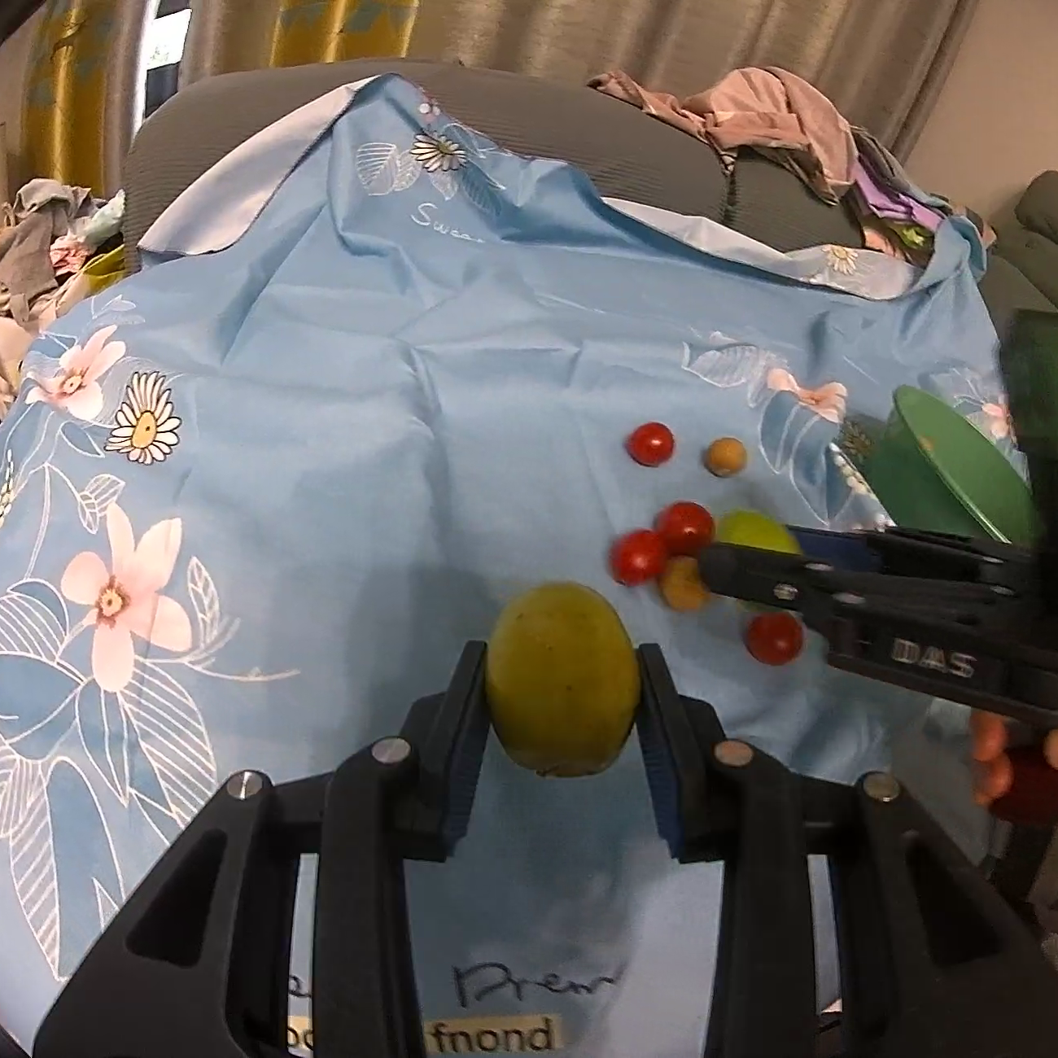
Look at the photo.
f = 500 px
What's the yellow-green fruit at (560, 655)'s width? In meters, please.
0.032 m
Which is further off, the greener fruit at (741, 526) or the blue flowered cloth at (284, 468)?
The blue flowered cloth
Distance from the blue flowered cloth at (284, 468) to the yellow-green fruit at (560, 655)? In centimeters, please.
19.5 cm
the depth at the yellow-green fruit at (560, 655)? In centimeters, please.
9.6 cm
